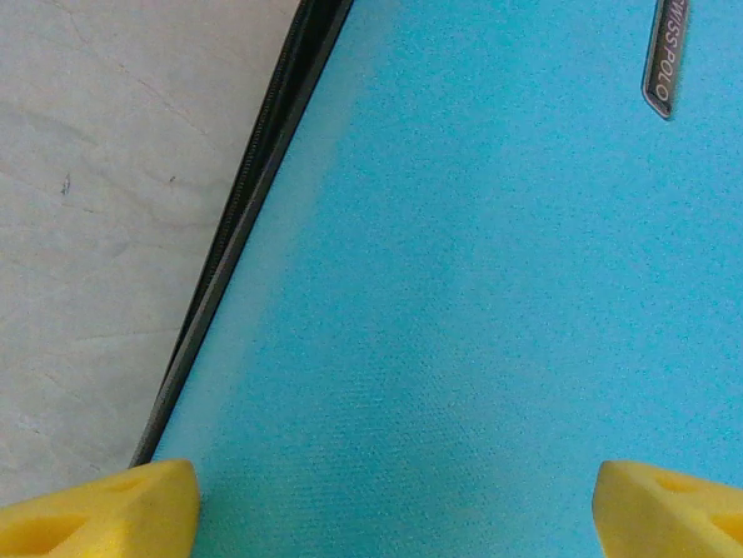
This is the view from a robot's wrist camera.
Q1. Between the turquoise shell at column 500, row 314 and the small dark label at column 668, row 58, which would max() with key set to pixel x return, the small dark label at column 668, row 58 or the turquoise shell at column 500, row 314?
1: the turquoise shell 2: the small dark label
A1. 2: the small dark label

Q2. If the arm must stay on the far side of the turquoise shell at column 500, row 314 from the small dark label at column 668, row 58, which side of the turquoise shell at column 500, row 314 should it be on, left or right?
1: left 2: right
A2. 1: left

